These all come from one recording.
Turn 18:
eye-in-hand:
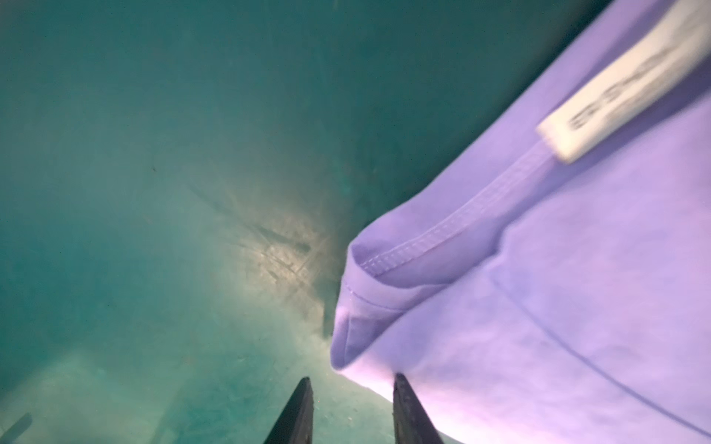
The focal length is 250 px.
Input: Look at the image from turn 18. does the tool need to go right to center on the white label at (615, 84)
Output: yes
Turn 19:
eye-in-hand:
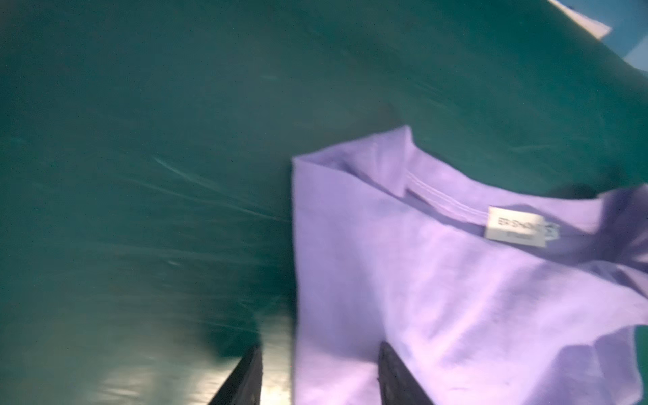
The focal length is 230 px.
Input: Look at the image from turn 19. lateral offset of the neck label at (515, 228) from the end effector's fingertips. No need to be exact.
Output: 10 cm to the right
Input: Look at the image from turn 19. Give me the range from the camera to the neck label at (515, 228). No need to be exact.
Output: 12 cm
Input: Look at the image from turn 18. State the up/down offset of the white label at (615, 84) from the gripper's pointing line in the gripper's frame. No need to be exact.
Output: 9 cm up
